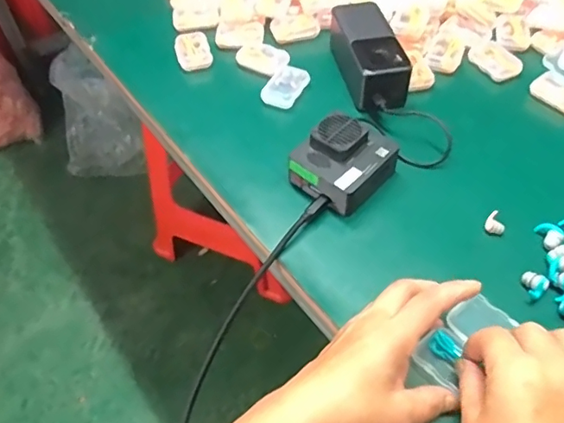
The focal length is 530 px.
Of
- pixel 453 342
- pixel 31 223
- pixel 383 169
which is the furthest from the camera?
pixel 31 223

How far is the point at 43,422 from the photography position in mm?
1122

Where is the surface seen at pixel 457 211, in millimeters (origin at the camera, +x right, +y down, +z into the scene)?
(157, 0, 477)

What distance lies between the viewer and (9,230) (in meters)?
1.436

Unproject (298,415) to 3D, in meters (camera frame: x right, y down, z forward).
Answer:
(0.010, 0.120, 0.313)

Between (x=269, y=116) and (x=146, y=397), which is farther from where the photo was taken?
(x=146, y=397)

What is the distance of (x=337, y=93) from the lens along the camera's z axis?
0.574 m

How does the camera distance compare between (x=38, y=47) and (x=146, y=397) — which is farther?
(x=38, y=47)

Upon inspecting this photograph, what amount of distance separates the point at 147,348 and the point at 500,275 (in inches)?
34.88

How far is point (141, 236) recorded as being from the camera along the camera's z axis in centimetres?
135.1

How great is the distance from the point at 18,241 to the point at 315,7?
3.664 ft

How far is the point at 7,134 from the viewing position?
158.7 cm

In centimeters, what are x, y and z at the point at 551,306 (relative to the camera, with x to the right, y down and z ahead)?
(20.8, 7.3, 41.0)

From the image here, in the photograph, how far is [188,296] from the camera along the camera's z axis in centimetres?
123.2

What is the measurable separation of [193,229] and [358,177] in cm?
79.9

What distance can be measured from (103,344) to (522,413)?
105.4cm

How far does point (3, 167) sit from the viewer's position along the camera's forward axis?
158.7 centimetres

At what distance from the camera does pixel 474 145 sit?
0.535 m

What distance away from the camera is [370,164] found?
46.5 centimetres

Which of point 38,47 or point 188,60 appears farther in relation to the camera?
point 38,47

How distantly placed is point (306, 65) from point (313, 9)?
0.258 ft

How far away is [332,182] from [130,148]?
1.152 meters

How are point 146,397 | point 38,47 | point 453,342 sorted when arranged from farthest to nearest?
point 38,47 → point 146,397 → point 453,342
